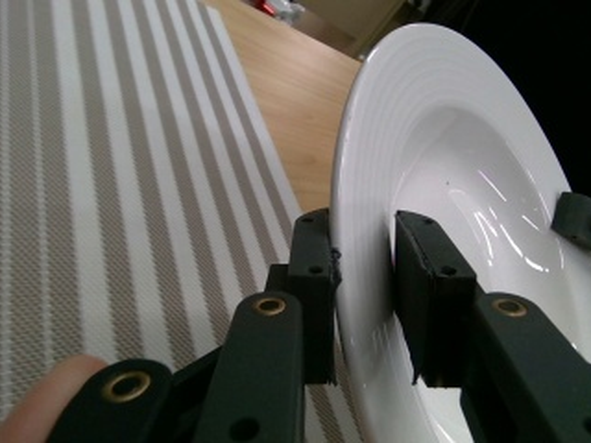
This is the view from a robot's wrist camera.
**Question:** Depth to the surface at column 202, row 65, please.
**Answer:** approx. 33.9 cm

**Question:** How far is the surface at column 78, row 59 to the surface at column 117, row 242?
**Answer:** approx. 13.4 cm

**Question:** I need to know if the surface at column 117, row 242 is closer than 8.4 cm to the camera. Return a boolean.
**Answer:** false

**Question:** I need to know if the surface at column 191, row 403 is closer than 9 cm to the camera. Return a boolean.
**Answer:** true

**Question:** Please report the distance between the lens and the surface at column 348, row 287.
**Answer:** approx. 8.5 cm

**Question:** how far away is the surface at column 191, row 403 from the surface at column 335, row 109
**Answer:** approx. 41.7 cm

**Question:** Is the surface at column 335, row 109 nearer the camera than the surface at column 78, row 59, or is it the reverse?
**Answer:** the surface at column 78, row 59

